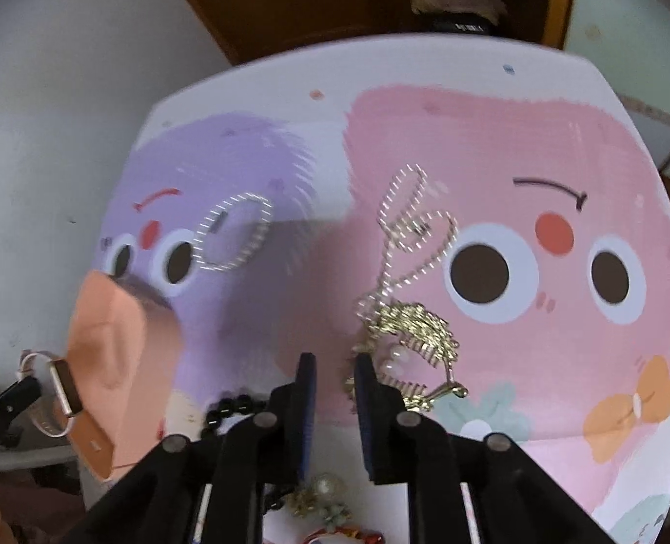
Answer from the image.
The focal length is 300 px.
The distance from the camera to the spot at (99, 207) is 0.67 m.
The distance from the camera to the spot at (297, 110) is 0.27 m.
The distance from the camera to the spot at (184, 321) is 0.23 m.
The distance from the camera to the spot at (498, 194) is 0.19 m.
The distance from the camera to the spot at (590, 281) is 0.15 m.
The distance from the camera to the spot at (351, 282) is 0.20 m.
